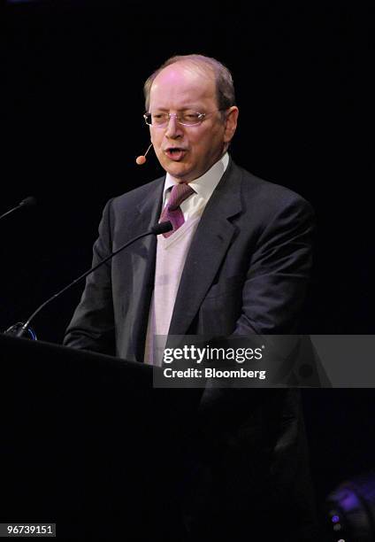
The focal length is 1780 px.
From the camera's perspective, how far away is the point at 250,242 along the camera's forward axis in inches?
191

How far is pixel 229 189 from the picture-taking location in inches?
203

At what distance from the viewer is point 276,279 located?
15.2 ft

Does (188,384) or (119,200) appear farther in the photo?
(119,200)

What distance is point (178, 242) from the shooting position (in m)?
5.05

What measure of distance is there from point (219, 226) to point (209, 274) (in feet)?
0.66

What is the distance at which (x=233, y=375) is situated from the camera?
13.9ft

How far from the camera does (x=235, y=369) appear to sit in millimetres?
4242

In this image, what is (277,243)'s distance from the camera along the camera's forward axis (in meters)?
4.80

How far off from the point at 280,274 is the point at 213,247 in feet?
0.96

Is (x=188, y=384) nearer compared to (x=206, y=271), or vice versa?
(x=188, y=384)

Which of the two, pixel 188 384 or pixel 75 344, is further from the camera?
pixel 75 344

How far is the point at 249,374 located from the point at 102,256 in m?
1.29

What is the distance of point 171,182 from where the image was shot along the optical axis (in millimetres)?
5324

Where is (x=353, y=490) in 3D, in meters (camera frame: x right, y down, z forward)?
(0.32, 0.42, 3.46)

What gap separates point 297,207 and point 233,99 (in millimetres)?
561

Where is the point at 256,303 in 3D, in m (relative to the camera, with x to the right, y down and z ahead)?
(0.18, 0.08, 4.56)

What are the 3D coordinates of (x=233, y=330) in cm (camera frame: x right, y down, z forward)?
(12, 16, 467)

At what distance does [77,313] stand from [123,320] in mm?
272

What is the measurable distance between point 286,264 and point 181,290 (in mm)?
297

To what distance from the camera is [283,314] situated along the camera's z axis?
454 centimetres
